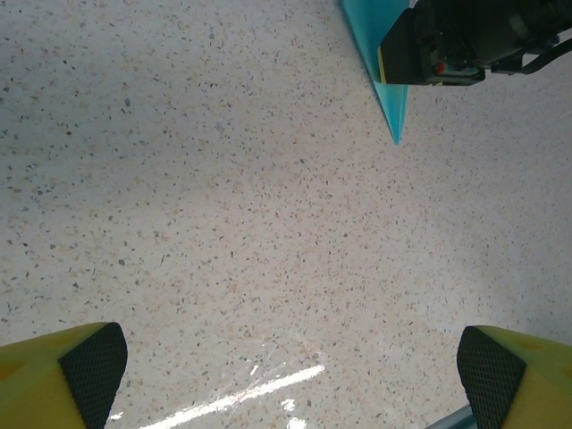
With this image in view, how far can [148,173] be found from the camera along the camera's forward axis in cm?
23.2

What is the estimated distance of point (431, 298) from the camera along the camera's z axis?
13.57 inches

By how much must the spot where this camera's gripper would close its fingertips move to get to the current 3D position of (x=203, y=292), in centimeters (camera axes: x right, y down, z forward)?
(-5.8, 2.0, 14.7)

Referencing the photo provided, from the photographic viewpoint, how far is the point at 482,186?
404mm

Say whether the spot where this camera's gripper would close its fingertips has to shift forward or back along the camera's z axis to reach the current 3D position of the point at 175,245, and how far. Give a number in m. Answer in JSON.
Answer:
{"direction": "forward", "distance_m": 0.142}

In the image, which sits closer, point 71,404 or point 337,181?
point 71,404

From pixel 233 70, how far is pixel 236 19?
0.144ft

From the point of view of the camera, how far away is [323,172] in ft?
0.982

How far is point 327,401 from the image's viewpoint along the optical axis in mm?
277

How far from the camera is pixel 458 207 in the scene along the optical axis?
14.93 inches

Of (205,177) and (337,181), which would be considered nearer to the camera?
(205,177)

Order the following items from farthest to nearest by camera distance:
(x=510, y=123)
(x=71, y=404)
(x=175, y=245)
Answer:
(x=510, y=123), (x=175, y=245), (x=71, y=404)

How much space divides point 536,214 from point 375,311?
0.302 m

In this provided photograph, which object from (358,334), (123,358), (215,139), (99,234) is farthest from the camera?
(358,334)

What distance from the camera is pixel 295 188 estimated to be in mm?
285

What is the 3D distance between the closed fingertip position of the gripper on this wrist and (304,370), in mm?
198

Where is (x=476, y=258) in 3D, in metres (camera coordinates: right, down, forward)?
(0.213, 0.050, 0.386)

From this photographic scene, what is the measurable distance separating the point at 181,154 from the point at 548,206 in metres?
0.489

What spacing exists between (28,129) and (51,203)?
0.150ft

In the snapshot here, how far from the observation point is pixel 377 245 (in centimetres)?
31.9

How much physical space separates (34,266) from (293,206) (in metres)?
0.176

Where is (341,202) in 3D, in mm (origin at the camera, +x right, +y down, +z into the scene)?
(49, -10, 305)

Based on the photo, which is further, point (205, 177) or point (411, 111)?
point (411, 111)

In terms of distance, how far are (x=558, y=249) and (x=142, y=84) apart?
1.779 feet

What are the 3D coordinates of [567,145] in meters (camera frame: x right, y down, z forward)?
(0.421, -0.103, 0.515)

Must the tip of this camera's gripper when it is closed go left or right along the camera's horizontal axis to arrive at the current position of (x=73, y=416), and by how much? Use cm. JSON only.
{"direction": "left", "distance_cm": 4.7}

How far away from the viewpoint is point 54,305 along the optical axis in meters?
0.199
